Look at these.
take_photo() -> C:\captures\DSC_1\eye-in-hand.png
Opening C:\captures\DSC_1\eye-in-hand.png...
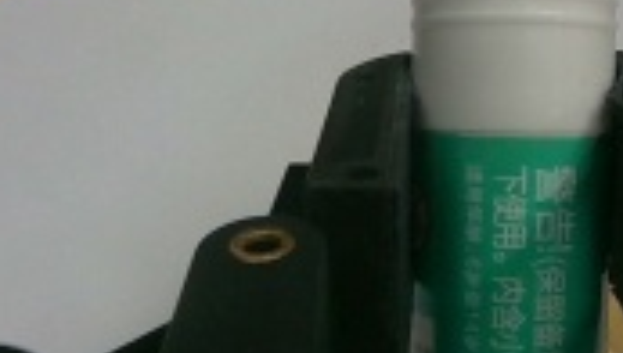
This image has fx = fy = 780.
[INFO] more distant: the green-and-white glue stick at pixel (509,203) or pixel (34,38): pixel (34,38)
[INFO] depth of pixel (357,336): 7.4 centimeters
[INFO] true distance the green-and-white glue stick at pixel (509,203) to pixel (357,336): 2.2 centimeters
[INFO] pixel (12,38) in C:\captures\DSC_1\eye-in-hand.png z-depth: 34.4 centimeters
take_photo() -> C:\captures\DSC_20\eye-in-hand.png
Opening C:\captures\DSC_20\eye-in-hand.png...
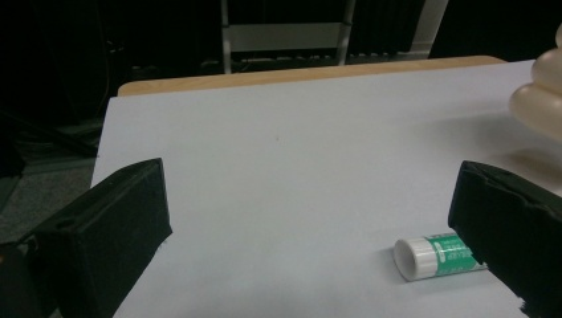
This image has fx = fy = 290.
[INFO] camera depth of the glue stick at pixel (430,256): 17.7 centimeters
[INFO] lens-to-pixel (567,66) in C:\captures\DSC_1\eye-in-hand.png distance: 7.8 centimeters
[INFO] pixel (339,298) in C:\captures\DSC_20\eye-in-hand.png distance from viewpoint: 17.7 centimeters
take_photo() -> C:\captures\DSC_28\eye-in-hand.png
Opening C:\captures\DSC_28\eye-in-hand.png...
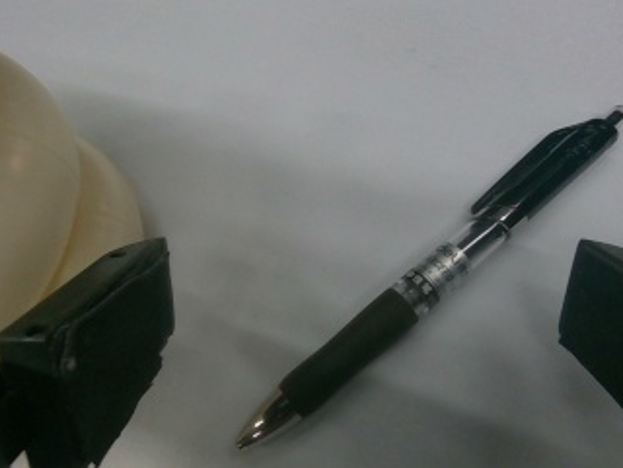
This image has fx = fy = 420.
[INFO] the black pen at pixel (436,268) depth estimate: 11.3 centimeters
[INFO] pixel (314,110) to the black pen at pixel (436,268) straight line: 7.8 centimeters
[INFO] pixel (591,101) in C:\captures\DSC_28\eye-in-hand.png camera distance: 14.2 centimeters
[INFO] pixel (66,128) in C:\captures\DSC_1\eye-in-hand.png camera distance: 31.7 centimeters
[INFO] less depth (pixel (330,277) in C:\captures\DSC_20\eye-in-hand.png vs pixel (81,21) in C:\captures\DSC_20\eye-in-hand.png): pixel (330,277) in C:\captures\DSC_20\eye-in-hand.png
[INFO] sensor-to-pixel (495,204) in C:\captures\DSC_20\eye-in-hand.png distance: 7.0 centimeters
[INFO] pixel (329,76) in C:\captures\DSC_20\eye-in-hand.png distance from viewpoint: 51.4 centimeters
